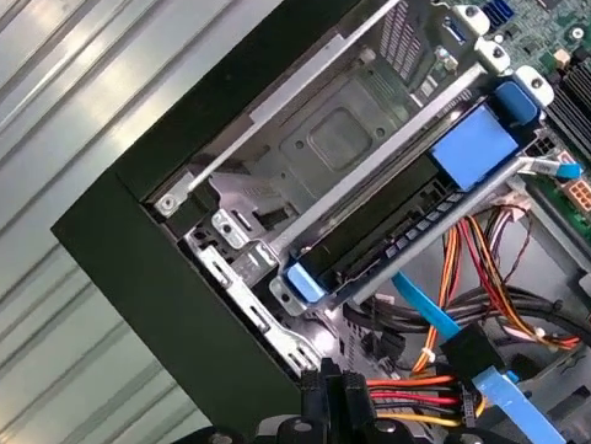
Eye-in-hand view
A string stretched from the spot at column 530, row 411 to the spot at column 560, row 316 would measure sixteen centimetres.
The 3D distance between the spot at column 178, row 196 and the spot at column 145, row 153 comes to two centimetres.
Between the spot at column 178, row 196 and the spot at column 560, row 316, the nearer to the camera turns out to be the spot at column 178, row 196.
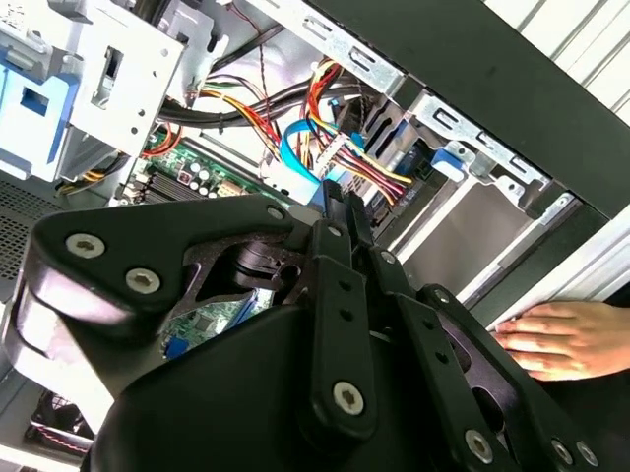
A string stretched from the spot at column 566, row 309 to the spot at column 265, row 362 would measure forty-six centimetres.
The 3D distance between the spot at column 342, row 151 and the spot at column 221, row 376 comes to fourteen centimetres.
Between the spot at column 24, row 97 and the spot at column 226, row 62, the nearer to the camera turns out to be the spot at column 24, row 97.
